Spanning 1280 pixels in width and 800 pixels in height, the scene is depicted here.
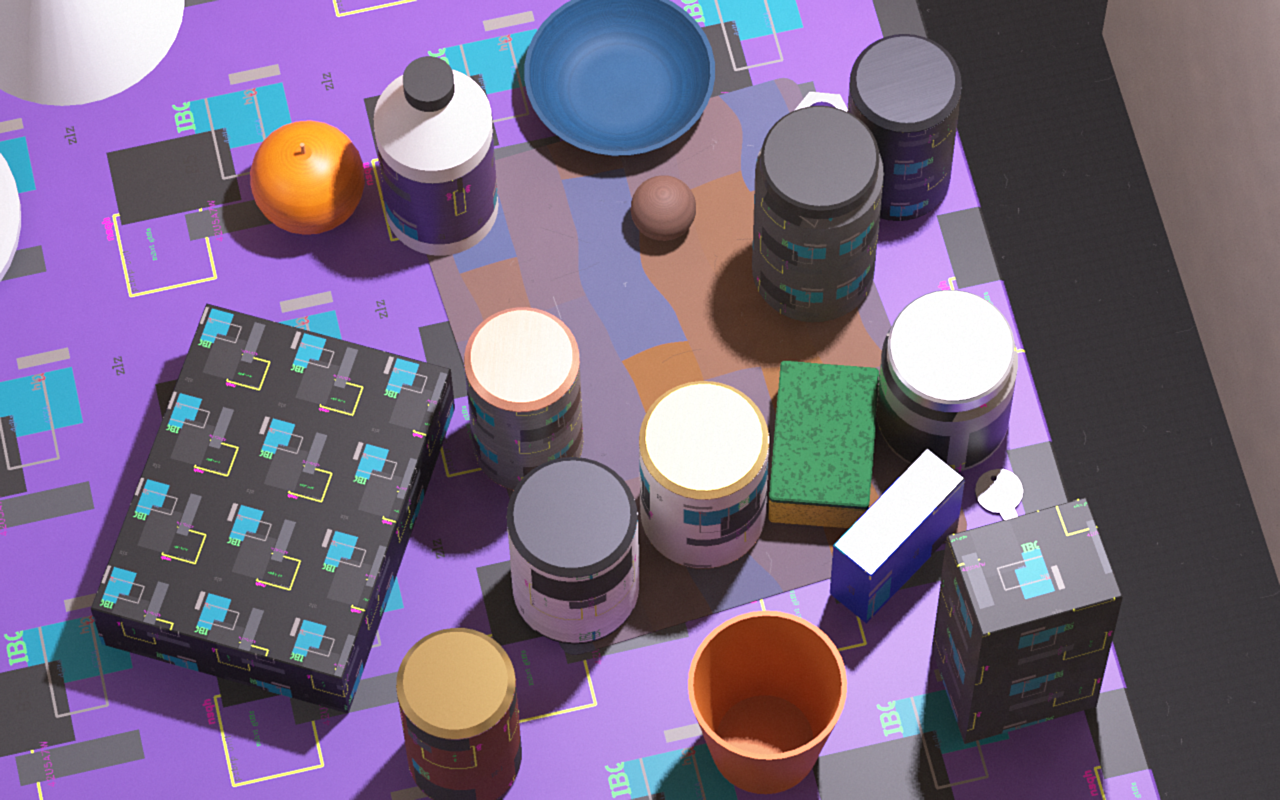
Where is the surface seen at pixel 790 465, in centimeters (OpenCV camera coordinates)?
(8.8, 3.8, 260.1)

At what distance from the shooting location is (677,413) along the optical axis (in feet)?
8.314

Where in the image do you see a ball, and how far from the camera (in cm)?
[663, 208], 267.1 cm

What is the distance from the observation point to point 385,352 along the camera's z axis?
261.2cm

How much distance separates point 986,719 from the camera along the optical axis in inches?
99.92

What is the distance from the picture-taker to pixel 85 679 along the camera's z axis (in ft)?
8.490

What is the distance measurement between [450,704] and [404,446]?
0.655ft

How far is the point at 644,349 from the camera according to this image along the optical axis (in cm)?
267.3

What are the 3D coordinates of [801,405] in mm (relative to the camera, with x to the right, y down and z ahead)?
(95, 3, 2617)

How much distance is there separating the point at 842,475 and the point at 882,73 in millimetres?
238

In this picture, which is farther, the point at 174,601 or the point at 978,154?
the point at 978,154

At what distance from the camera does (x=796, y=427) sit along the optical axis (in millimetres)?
2611

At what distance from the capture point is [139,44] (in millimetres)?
2432

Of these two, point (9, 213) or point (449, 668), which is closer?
point (449, 668)

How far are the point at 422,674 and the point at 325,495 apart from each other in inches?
6.46

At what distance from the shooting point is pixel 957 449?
260.1 cm

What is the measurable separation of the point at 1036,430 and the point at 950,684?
18.1 cm

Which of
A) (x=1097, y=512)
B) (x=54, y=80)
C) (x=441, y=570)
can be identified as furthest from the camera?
(x=1097, y=512)
